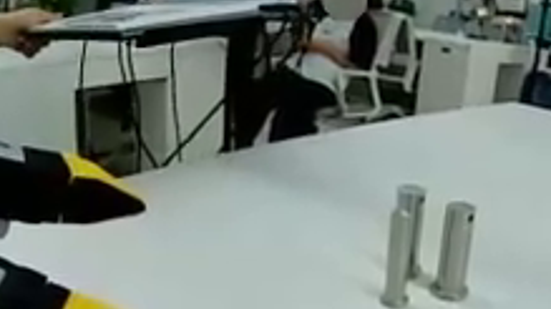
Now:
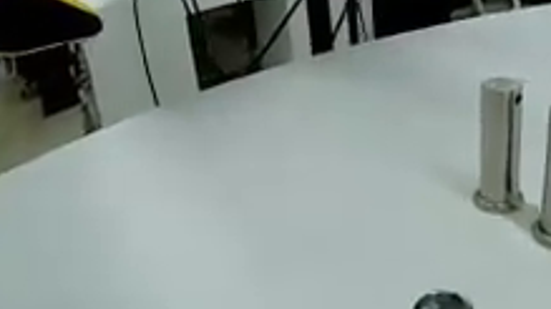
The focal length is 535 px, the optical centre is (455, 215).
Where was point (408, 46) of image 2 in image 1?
[318, 152]
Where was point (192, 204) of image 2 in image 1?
[174, 264]
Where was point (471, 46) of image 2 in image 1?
[372, 153]
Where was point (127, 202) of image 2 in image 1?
[114, 258]
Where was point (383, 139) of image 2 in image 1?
[311, 225]
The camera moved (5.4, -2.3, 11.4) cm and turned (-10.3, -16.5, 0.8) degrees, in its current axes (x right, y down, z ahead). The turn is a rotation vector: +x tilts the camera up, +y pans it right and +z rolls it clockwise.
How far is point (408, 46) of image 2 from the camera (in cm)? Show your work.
Match in image 1: (318, 152)
Lens distortion: too large to triangulate
Depth by eye: about 54.4 cm
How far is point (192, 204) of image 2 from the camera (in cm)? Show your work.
Match in image 1: (174, 264)
Lens distortion: too large to triangulate
Depth by eye: about 28.0 cm
